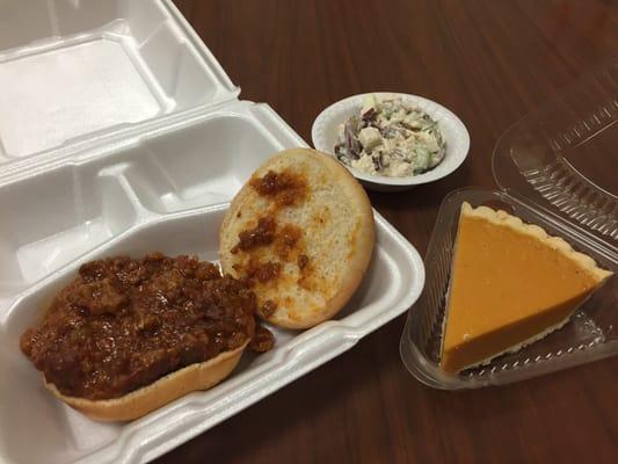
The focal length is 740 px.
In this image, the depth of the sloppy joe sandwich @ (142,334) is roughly 349 mm.
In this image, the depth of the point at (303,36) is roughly 579 mm.
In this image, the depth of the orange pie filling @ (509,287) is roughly 392 mm.
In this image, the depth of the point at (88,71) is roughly 548 mm.
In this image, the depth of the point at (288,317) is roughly 377 mm.
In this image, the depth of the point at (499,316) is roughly 383 mm.
